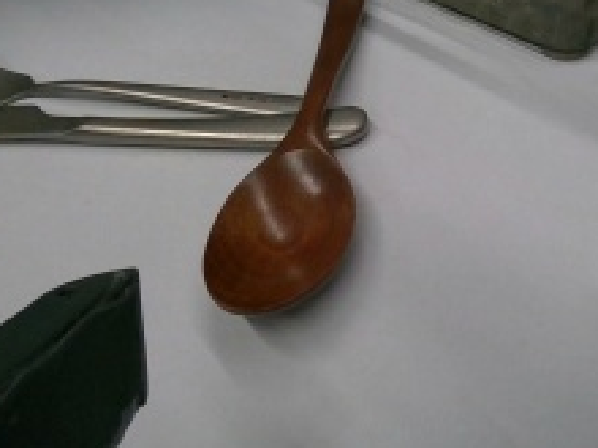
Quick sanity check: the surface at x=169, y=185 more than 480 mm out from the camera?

No

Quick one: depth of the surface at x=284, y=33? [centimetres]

26.4 cm

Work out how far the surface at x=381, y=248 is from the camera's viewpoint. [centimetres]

17.0 cm

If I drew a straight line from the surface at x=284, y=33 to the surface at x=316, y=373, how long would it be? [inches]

6.6 in

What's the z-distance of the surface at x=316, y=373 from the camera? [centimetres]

14.7 cm

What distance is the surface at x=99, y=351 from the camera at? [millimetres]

71 mm

